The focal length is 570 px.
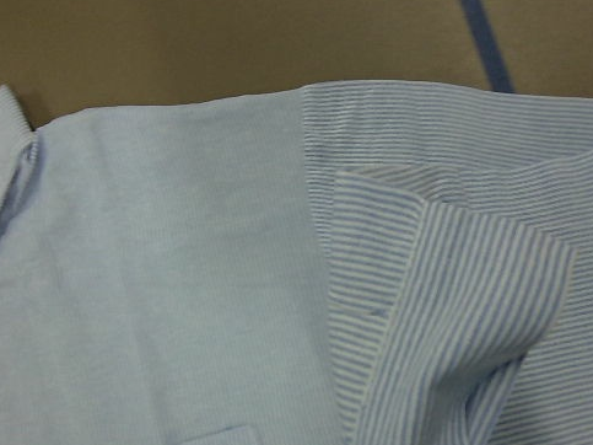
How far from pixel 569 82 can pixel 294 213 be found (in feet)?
0.490

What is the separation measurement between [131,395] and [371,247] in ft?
0.682

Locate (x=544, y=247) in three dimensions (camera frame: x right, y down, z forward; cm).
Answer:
(6.7, 0.7, 14.9)

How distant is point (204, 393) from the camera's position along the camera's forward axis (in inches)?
12.06

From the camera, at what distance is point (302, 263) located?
29.1cm

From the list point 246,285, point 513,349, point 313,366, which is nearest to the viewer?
point 513,349

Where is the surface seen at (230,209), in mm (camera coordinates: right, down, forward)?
(-36, -7, 316)

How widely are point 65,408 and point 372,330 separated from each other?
0.245 m

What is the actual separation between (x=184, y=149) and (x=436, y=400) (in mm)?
228

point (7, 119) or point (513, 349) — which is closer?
point (513, 349)

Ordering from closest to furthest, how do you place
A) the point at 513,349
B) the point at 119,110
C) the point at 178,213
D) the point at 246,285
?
the point at 513,349 → the point at 246,285 → the point at 178,213 → the point at 119,110

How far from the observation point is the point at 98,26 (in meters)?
0.366

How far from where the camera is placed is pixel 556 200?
0.265 m

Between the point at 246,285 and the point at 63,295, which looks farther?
the point at 63,295

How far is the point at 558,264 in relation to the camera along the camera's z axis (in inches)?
5.87

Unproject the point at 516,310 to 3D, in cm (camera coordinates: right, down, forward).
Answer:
(5.9, 2.3, 14.8)

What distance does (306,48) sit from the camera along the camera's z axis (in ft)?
1.045

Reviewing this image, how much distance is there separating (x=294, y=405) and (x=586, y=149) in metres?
0.189

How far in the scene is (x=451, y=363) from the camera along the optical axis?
5.87 inches

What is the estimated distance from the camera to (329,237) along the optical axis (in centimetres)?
27.3

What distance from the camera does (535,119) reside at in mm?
274

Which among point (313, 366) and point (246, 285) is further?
point (246, 285)

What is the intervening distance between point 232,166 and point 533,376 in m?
0.189
